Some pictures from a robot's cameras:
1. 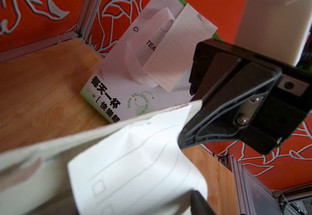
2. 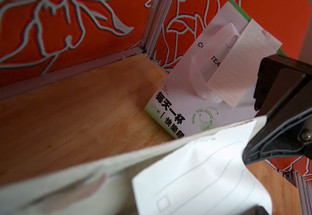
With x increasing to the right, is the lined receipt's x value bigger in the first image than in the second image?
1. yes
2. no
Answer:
2
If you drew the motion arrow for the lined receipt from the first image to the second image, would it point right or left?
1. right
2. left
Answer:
1
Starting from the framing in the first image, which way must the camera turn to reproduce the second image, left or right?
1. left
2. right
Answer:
1
